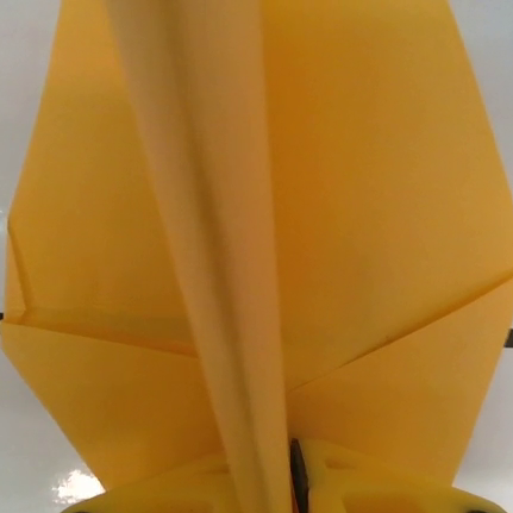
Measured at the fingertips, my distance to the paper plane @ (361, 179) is 0.057 m.
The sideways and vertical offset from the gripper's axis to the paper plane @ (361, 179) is 0.015 m right and 0.053 m up.
